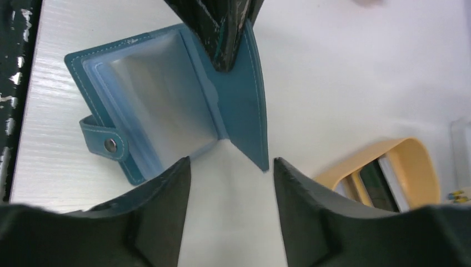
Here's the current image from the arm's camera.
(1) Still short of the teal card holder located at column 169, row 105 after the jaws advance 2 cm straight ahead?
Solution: yes
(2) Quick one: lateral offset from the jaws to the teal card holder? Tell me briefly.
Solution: Looks like 4.9 cm to the left.
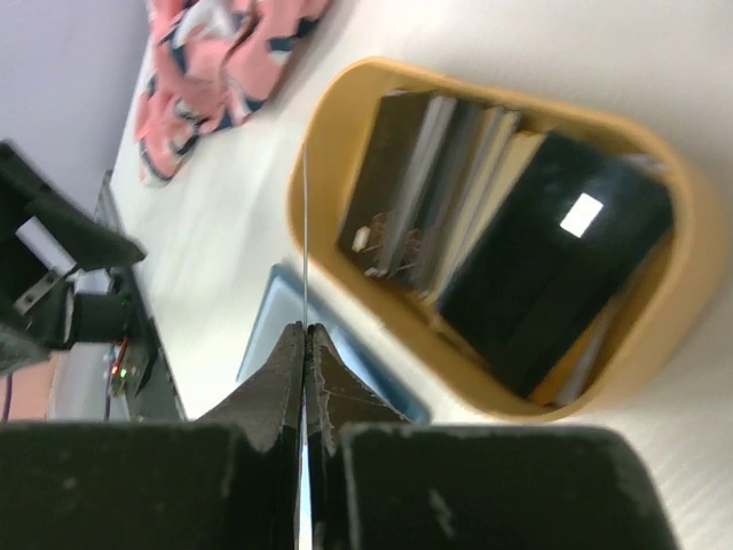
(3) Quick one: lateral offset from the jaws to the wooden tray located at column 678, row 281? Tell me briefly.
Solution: Looks like 9.7 cm to the right.
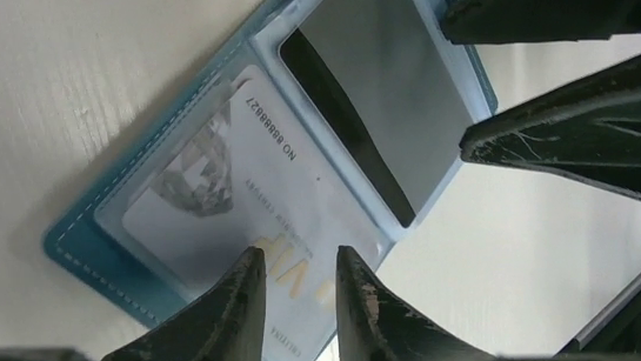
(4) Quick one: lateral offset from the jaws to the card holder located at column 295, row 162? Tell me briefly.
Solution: Looks like 0.1 cm to the left.
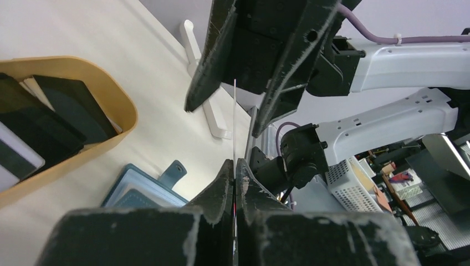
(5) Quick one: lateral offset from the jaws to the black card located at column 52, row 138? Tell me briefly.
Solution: Looks like 15.7 cm to the left.
